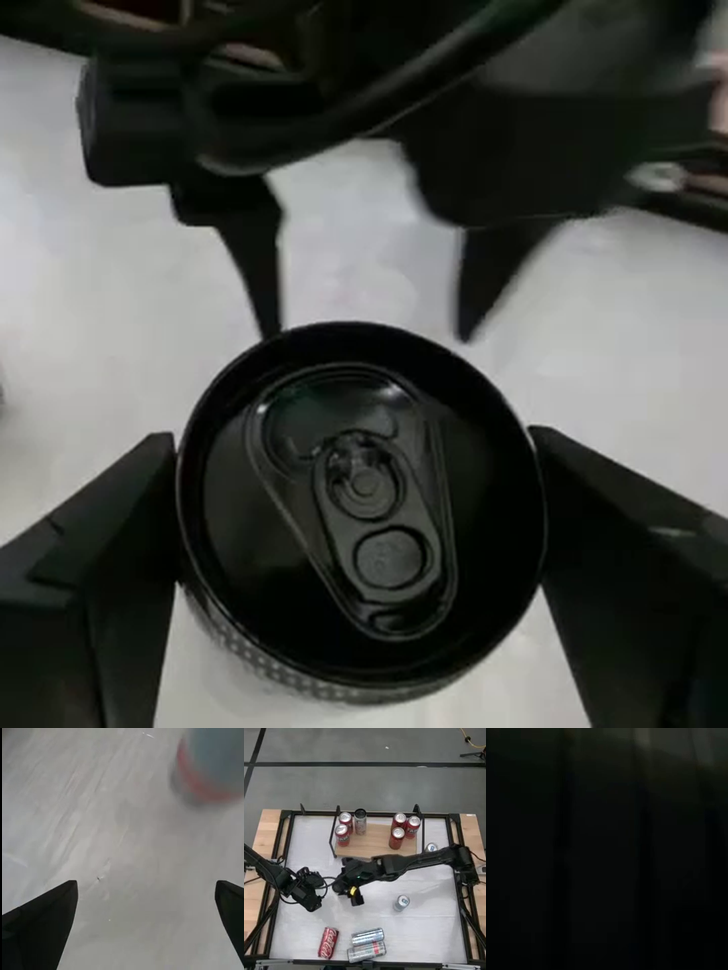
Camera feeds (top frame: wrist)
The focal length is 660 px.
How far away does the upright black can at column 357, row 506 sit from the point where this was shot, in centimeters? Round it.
10 cm from the camera.

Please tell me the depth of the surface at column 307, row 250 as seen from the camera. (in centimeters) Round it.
I'd say 38 cm.

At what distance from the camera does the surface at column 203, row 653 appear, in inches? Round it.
Approximately 11 in.

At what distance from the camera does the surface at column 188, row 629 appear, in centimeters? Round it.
Close to 27 cm.

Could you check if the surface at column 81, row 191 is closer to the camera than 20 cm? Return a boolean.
false

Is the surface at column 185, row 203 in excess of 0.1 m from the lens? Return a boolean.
true

